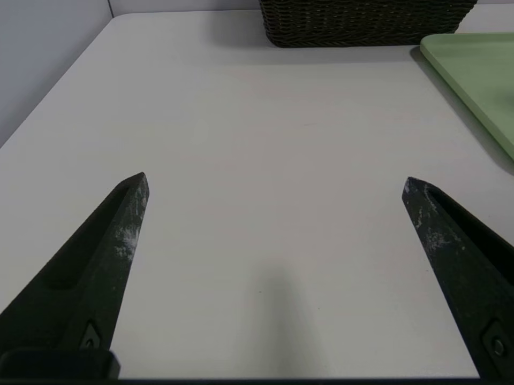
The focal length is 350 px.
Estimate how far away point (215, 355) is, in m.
0.17
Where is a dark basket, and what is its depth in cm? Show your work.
Position in the image: (306, 23)
Edge pixels: (264, 23), (459, 23)
Span in pixels = 459 - 264 = 195 px
Real span ≈ 24.0 cm
Depth = focal length × real span / span in pixels = 350 × 24.0 / 195 = 43.1 cm
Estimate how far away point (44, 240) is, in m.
0.23
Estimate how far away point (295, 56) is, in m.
0.42
